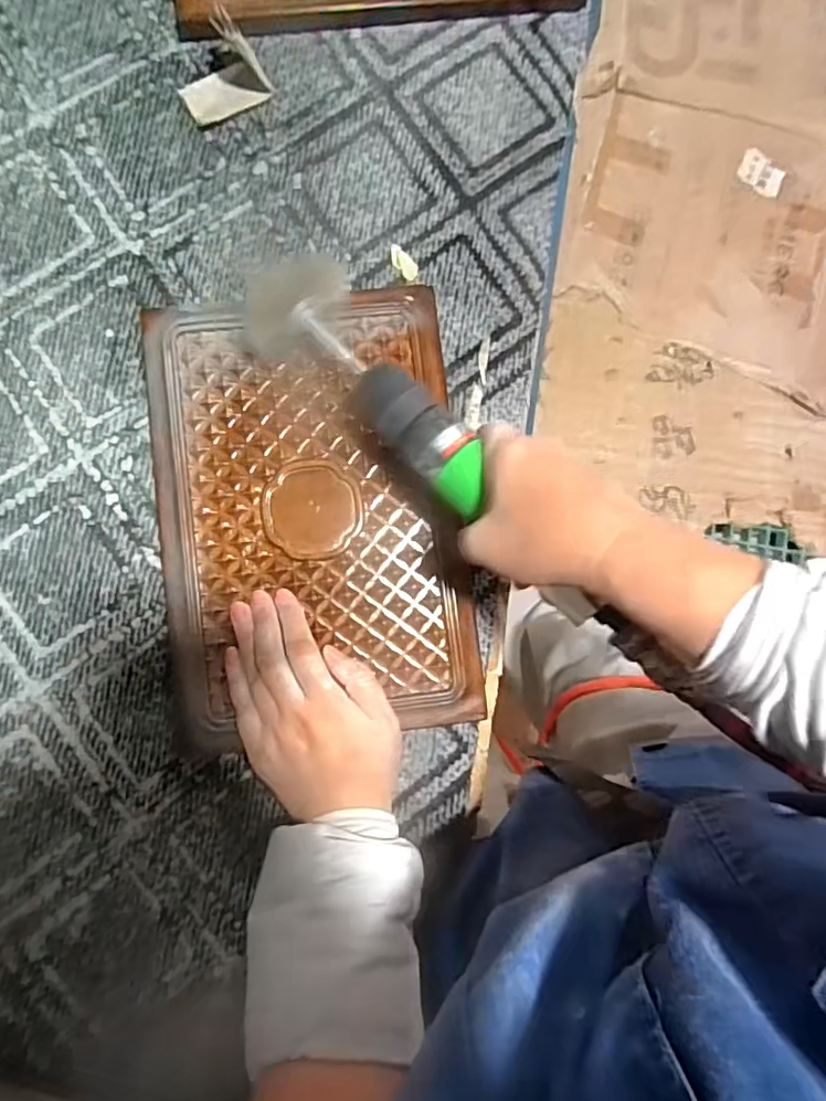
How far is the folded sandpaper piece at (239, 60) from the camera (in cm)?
44.3
